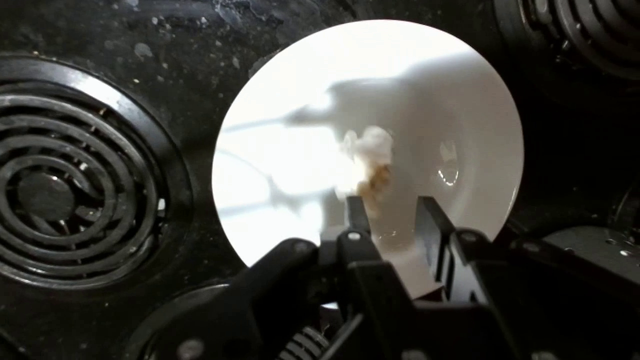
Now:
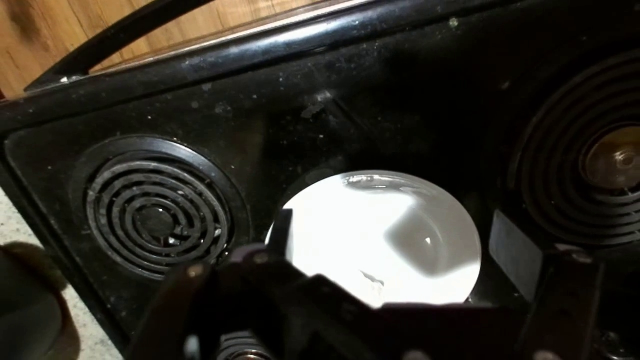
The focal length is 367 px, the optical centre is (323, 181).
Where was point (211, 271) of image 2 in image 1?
on the gripper
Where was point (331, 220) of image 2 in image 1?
[302, 134]
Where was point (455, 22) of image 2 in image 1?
out of view
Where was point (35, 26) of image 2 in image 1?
out of view
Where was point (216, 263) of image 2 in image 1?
[154, 242]
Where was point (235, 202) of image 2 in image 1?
[154, 136]
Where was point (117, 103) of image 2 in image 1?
out of view
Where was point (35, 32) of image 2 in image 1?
out of view
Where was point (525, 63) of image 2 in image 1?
out of view
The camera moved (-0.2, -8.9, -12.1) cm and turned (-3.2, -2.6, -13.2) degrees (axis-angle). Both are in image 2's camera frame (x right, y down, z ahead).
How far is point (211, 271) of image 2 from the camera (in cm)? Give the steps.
In image 1: it moves with the camera, so can't triangulate
Depth ~ 10.8 cm
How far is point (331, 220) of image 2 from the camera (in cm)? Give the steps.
In image 1: (302, 134)
Lens distortion: small
Corrected for the turn = (302, 134) rotated by (3.2, 2.6, 13.2) degrees = (332, 112)
Disparity in y = 112 - 220 = -108 px
Pixels from centre = 112 - 181 = -69 px
Depth = (focal length * move down - pixels from centre * move ahead) / disparity = (367 * (-8.9) - (-69) * (-12.1)) / (-108) = (-3266.3 - 834.9) / (-108) = -4101.2 / (-108) = 38.0 cm
